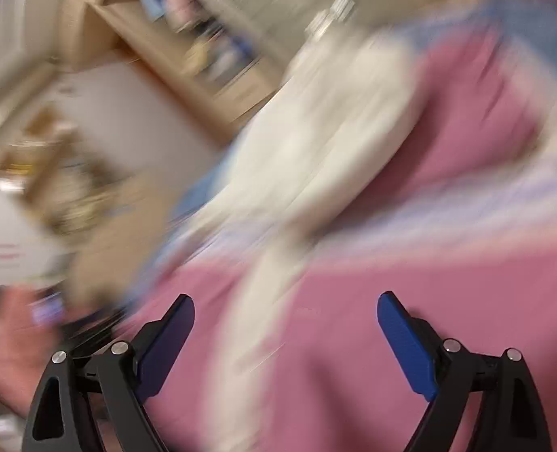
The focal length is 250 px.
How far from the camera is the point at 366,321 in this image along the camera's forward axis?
13.1 centimetres

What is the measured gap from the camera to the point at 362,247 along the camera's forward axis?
0.169m

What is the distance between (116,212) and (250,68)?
4.178 feet

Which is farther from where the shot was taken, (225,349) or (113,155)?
(113,155)

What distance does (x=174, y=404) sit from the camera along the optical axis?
7.58 inches

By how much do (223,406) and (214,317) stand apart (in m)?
0.098

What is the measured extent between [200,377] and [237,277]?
0.368ft

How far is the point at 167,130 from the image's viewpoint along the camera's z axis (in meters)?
2.153

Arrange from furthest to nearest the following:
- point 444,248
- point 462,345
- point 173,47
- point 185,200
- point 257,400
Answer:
point 173,47 > point 185,200 > point 257,400 > point 444,248 > point 462,345

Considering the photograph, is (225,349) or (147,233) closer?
(225,349)

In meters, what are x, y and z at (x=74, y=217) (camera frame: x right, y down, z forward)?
(-1.433, -0.061, 1.304)

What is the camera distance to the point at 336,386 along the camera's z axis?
0.117 metres

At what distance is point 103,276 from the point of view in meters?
1.337

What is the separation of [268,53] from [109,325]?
4.156 feet

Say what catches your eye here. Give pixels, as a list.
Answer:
- cream garment (311, 158)

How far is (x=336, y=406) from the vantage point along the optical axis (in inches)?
4.29

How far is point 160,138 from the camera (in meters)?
2.098

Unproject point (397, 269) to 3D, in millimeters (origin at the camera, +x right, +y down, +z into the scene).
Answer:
(72, 26, 136)
